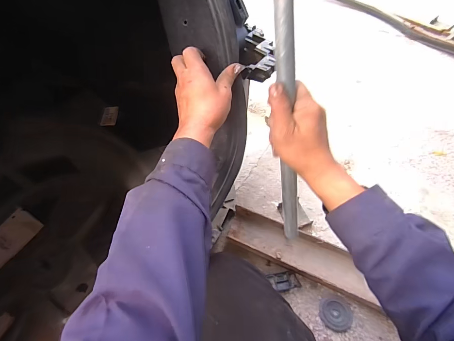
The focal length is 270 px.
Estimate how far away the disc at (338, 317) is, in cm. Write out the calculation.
Opposite edges: (336, 297), (336, 333)
Physical size ≈ 10.5 cm
Apparent size = 333 − 297 = 36 px
Depth = focal length × physical size / apparent size = 270 × 10.5 / 36 = 78.8 cm
